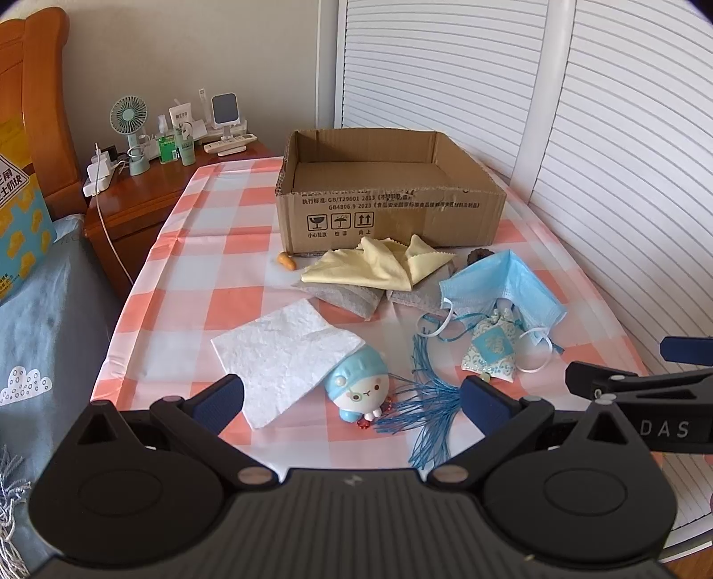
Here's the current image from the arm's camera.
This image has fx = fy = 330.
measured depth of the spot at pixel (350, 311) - 30.7cm
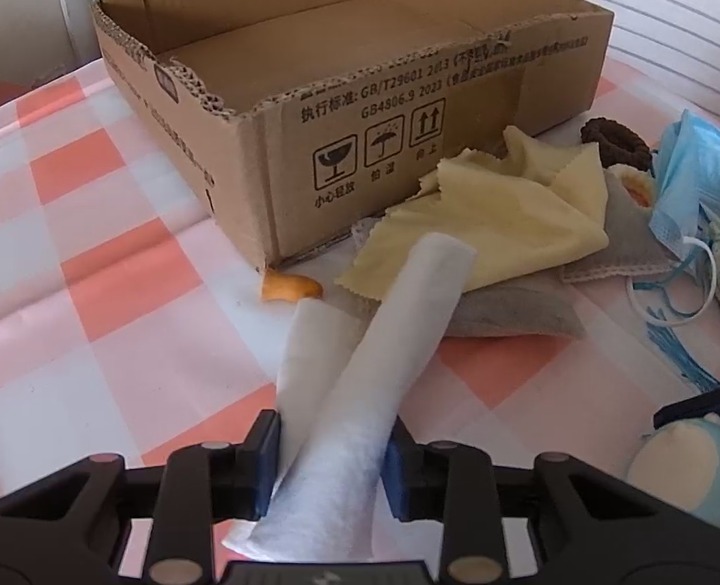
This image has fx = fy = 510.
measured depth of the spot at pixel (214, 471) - 9.5cm
